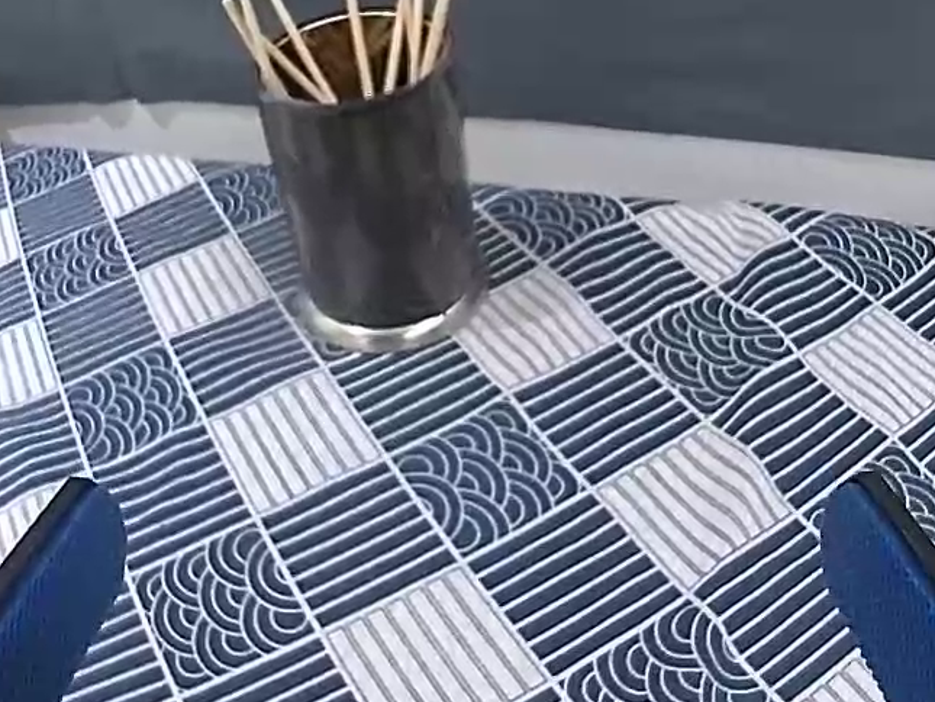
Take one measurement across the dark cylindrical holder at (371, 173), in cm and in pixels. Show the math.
Real span ≈ 19.1 cm
Edge pixels: (343, 16), (404, 349)
Span in pixels = √((404 - 343)² + (349 - 16)²) = 339 px
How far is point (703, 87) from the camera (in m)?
0.592
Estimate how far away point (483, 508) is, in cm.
42.2
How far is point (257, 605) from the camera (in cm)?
38.6
